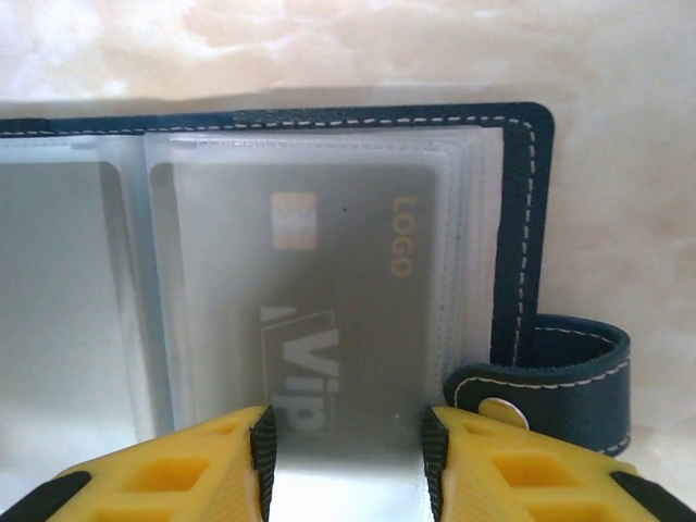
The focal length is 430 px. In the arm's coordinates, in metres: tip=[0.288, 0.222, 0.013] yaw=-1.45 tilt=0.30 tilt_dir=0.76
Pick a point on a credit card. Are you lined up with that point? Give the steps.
Credit card: pixel (348, 283)
Where the gripper would land: (351, 426)
Gap right in the picture ≈ -0.001 m
Gap up in the picture ≈ 0.033 m
Picture right, in the arm's axes = (cos(yaw), sin(yaw)) = (cos(-1.45), sin(-1.45)) = (0.121, -0.993)
Picture up, in the arm's axes = (-sin(yaw), cos(yaw)) = (0.993, 0.121)
Move = gap right · picture right + gap up · picture up = -0.001 · (0.121, -0.993) + 0.033 · (0.993, 0.121) = (0.033, 0.005) m
Target = tip + move = (0.288, 0.222) + (0.033, 0.005) = (0.321, 0.227) m
Distance to move = √(0.033² + 0.005²) = 0.033 m
Lined up (within 0.02 m)? 0.033 ≥ 0.02, so no
